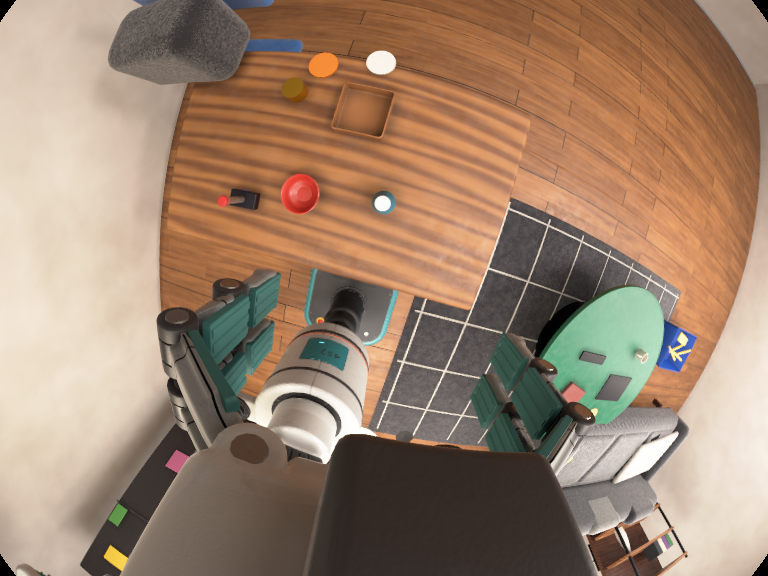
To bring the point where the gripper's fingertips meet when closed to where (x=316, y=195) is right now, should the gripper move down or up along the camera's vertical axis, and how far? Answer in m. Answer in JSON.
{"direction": "up", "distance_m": 0.284}

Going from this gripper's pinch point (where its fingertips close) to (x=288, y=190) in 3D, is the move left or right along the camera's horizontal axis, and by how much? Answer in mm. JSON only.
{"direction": "left", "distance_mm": 267}

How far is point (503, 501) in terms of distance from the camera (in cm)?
2.3

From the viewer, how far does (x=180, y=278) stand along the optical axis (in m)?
1.665

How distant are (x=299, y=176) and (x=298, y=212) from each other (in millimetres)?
99

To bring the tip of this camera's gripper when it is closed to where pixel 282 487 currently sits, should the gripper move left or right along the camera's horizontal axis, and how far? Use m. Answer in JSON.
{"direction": "left", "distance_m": 0.017}

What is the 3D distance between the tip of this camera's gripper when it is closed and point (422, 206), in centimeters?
66.6

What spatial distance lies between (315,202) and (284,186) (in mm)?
99

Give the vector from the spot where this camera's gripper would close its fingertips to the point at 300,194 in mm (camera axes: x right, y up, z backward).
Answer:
(-236, 293, -595)

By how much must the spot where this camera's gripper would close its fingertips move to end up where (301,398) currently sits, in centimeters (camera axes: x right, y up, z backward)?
(-19.4, -23.0, -46.2)

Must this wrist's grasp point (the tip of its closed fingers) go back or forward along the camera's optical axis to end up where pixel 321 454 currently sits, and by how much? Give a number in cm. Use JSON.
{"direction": "forward", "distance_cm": 37.8}

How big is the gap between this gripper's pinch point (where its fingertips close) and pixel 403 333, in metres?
1.604

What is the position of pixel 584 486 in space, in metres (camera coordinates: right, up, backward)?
(1.833, -1.815, -1.650)

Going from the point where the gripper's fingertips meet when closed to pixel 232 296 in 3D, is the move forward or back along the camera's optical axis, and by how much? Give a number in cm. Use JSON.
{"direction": "back", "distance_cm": 4.9}

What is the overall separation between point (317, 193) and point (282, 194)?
97 mm

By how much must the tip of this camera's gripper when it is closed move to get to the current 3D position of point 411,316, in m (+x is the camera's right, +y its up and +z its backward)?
(0.166, -0.142, -1.541)

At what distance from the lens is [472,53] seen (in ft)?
3.841

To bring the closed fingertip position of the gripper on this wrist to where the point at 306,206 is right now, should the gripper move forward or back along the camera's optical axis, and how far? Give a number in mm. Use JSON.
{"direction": "forward", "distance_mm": 598}

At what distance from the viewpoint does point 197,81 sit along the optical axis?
56.9 centimetres

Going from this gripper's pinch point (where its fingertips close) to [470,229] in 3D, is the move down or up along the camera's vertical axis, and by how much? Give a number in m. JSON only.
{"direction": "up", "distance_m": 0.197}
